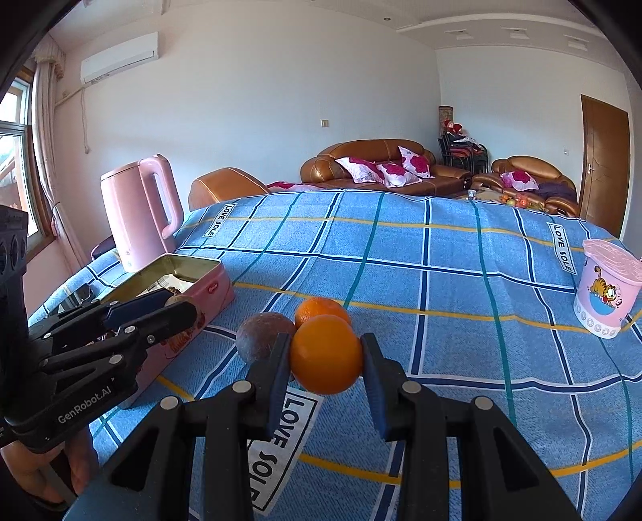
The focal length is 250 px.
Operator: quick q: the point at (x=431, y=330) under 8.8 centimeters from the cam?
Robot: No.
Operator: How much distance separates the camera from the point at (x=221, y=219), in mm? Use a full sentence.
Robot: The depth of the point at (x=221, y=219) is 461 millimeters.
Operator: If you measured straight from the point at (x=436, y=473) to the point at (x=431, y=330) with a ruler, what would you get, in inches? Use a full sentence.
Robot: distance from the point at (x=436, y=473) to the point at (x=431, y=330) is roughly 6.9 inches
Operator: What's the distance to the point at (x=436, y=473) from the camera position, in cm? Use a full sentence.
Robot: The point at (x=436, y=473) lies at roughly 3.9 centimeters from the camera.
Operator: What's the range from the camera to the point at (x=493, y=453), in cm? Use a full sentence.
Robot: From the lens, the point at (x=493, y=453) is about 4.1 centimeters away.
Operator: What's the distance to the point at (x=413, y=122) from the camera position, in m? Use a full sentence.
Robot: Seen from the camera, the point at (x=413, y=122) lies at a depth of 3.021 meters.
